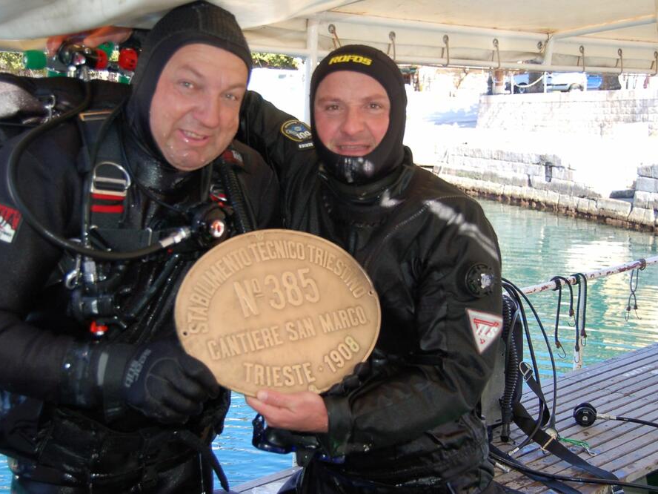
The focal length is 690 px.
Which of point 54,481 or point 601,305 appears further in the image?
point 601,305

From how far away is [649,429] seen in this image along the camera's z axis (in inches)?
143

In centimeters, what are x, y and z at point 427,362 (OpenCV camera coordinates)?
(26, 30, 183)

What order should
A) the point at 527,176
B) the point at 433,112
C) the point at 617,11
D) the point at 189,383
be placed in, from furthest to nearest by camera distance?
the point at 433,112 → the point at 527,176 → the point at 617,11 → the point at 189,383

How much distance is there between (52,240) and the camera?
1539 millimetres

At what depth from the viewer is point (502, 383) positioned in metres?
2.98

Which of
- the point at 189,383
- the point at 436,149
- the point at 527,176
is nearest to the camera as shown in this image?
the point at 189,383

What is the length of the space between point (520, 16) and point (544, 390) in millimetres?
2262

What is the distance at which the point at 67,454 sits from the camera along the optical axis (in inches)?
71.5

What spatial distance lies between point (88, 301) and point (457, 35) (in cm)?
291

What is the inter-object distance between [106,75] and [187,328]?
1483 millimetres

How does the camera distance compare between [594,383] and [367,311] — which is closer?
[367,311]

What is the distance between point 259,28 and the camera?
320 centimetres

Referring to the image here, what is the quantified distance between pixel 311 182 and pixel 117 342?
774 millimetres

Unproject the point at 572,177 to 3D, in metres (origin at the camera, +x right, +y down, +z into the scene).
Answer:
(6.04, -1.72, 17.26)

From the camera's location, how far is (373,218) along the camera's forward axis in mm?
1948

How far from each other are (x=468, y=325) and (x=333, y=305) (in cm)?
36

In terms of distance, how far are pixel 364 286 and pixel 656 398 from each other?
2985mm

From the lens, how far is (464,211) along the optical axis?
1901mm

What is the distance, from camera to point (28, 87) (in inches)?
73.4

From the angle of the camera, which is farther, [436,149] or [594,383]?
[436,149]

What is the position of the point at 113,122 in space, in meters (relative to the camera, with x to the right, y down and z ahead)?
(-0.58, -0.34, 1.85)

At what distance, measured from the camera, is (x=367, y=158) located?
192cm
